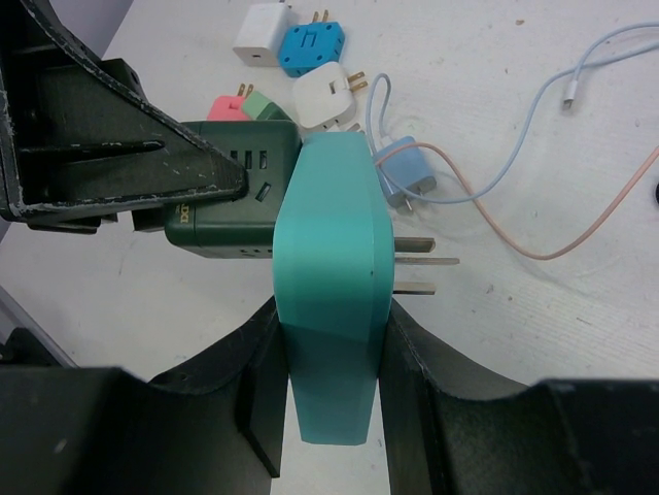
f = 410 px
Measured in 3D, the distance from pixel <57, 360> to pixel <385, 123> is 0.450 m.
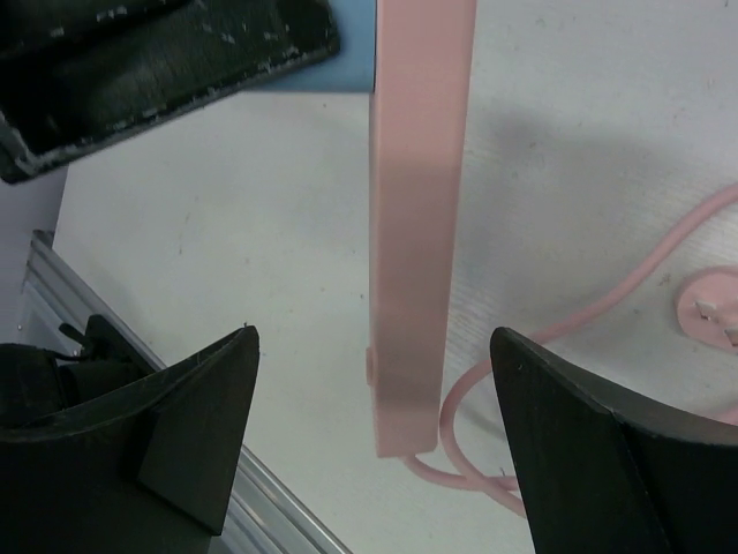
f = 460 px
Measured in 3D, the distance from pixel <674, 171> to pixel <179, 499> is 0.250 m.
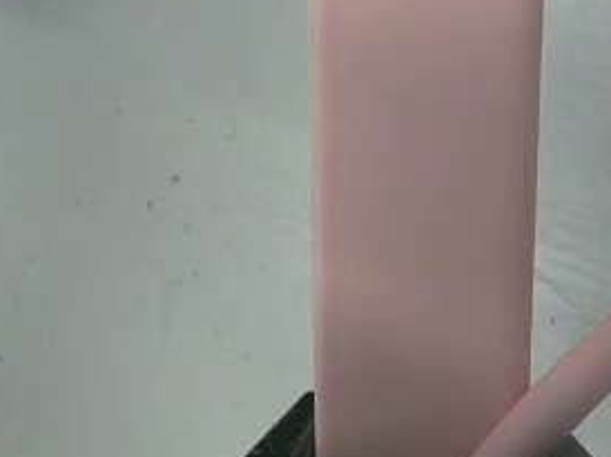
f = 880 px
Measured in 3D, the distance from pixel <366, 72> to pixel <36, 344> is 0.282 m.
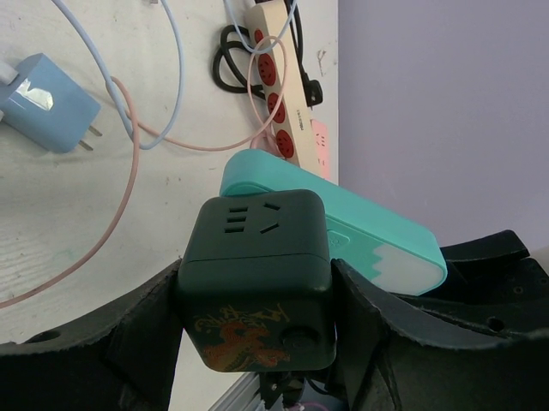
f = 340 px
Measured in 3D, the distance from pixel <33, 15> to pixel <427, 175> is 0.656 m.
